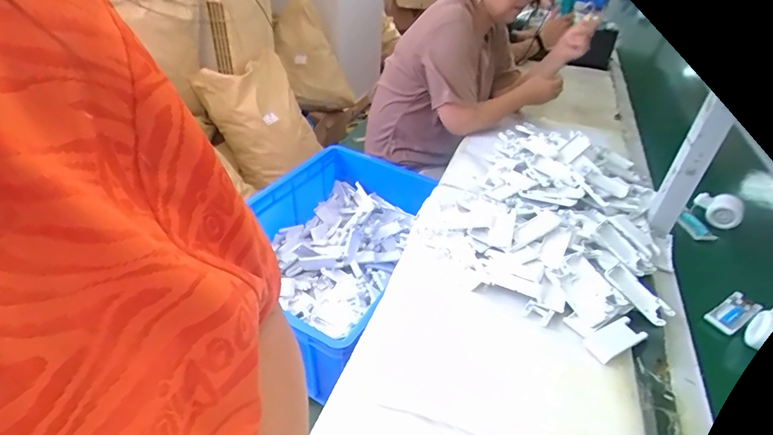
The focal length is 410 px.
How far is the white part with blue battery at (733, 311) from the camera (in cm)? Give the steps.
Edges: (703, 318), (762, 308)
Actual size ≈ 9.7 cm
Size in the image = √((762 - 703)² + (318 - 308)²) = 60 px
Distance = focal length · actual size / size in the image = 410 · 9.7 / 60 = 66.3 cm
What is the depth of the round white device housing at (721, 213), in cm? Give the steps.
Edges: (692, 207), (744, 208)
Actual size ≈ 11.2 cm
Size in the image = √((744 - 692)² + (208 - 207)²) = 52 px
Distance = focal length · actual size / size in the image = 410 · 11.2 / 52 = 88.3 cm
